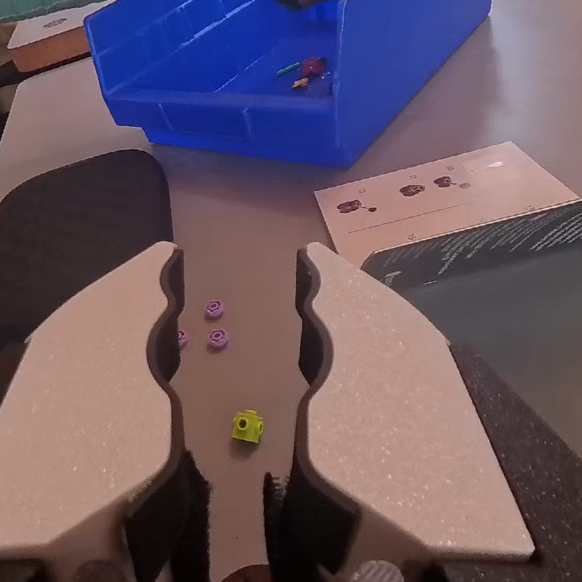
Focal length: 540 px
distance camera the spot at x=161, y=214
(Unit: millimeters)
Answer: 332 millimeters.
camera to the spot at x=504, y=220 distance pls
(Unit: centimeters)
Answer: 18.0 centimeters.
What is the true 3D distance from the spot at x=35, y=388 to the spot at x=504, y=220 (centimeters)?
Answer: 15.1 centimeters.
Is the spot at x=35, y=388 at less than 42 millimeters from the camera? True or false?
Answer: False.
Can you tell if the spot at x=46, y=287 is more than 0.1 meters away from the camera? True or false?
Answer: True.
